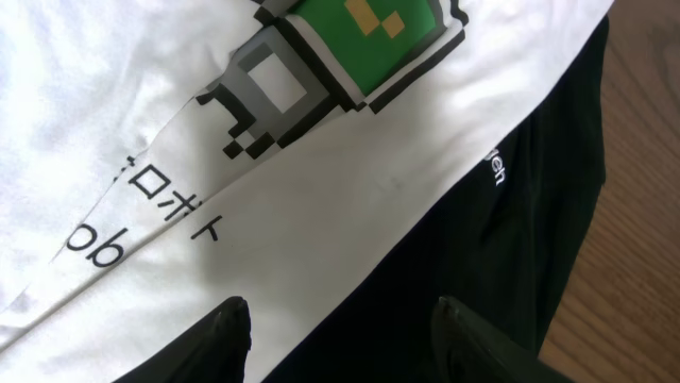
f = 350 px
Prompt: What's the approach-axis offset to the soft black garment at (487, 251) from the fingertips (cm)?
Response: 7.7 cm

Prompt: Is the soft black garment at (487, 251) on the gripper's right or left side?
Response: Right

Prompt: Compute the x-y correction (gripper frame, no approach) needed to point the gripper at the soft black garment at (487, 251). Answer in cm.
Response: Right 7.6 cm / down 3.5 cm

